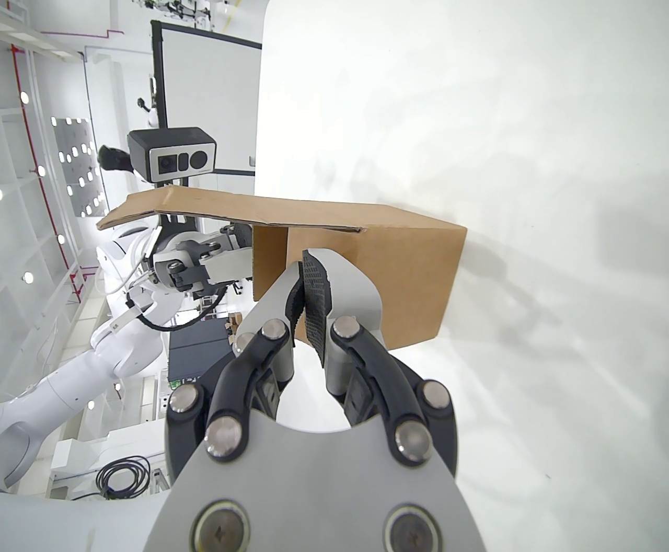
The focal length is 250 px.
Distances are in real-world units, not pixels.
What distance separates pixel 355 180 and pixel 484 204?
13.8cm

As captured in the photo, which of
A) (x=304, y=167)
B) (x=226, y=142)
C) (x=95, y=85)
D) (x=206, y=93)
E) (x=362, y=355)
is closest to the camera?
(x=362, y=355)

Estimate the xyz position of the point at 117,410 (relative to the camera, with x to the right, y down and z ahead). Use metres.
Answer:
(-4.121, 2.850, 4.725)

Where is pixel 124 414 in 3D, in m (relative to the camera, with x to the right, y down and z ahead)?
(-3.987, 2.922, 4.735)

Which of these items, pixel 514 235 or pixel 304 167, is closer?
pixel 514 235

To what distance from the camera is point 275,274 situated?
0.620 ft

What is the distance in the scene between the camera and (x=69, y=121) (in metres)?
4.300

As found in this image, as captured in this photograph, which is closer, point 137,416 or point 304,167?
point 304,167

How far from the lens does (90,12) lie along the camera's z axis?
3.455 meters

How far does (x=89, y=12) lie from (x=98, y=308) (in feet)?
17.307

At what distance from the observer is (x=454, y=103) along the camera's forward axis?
5.85 inches

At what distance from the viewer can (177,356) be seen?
378.7 centimetres

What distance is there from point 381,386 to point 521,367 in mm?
108

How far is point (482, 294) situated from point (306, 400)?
1.220 ft

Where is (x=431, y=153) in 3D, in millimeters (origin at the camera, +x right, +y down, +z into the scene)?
(72, -77, 169)

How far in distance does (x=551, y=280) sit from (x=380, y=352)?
0.320 feet

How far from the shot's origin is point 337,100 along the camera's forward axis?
0.267 metres

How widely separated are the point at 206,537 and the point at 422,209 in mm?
189

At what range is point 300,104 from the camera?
1.147 feet

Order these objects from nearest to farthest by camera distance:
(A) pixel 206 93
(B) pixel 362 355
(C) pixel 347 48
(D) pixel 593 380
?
(B) pixel 362 355 < (D) pixel 593 380 < (C) pixel 347 48 < (A) pixel 206 93

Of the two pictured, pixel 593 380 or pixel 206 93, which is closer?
pixel 593 380

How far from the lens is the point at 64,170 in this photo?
179.92 inches

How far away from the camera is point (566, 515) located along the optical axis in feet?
0.349
